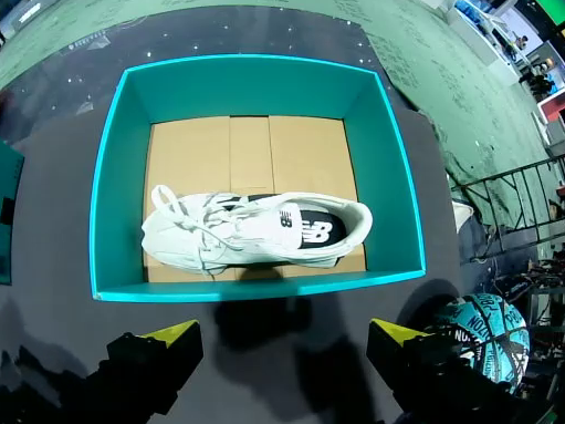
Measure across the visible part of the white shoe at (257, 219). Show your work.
Actual size ≈ 7.5 cm
Edge pixels: (255, 264), (259, 195)
Size in pixels = sqrt((259 - 255)^2 + (264 - 195)^2) = 69 px
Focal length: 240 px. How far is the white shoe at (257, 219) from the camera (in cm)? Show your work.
Distance from the camera = focal length * actual size / size in pixels = 240 * 7.5 / 69 = 26.1 cm
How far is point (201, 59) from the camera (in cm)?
22.3
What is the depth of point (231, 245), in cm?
23.6
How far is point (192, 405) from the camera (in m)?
0.295
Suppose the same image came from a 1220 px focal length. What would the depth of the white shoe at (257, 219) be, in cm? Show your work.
Distance from the camera = focal length * actual size / size in pixels = 1220 * 7.5 / 69 = 132.6 cm
